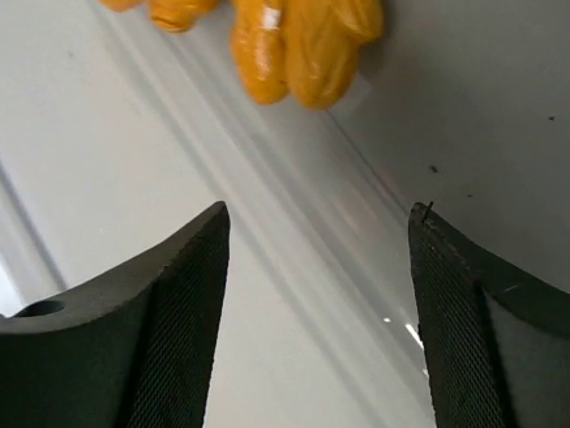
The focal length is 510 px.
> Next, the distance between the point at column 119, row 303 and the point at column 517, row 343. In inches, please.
2.3
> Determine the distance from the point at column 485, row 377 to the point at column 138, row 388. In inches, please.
2.2
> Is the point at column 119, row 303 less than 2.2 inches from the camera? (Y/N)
N
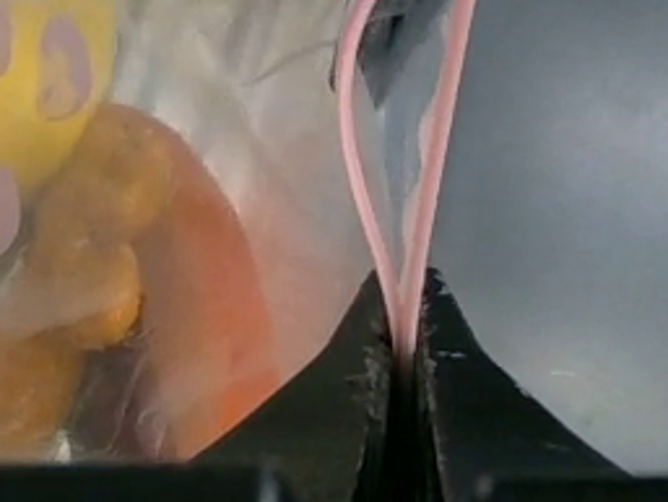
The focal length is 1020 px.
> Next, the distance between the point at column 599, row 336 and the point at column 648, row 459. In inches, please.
2.8
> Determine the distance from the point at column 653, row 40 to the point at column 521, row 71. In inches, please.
4.5
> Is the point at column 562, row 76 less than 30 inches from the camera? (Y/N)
Y
